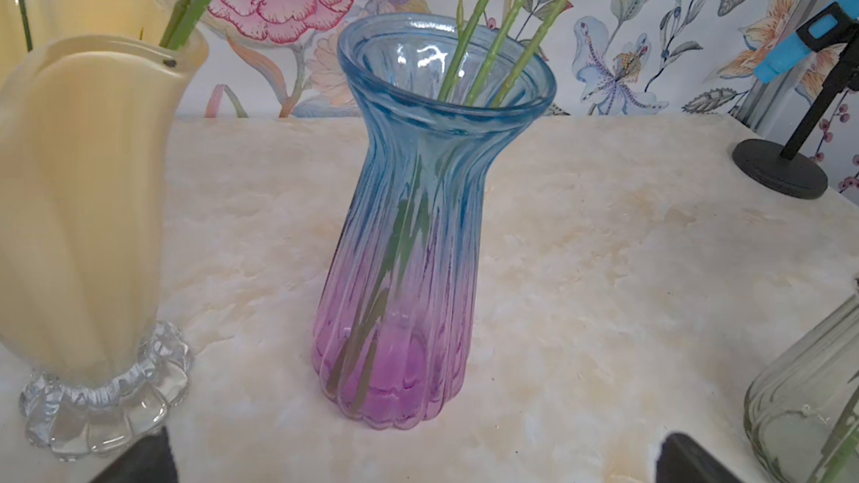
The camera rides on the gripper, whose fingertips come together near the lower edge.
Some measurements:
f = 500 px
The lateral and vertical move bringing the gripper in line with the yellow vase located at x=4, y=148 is 4.9 inches left and 1.2 inches up.
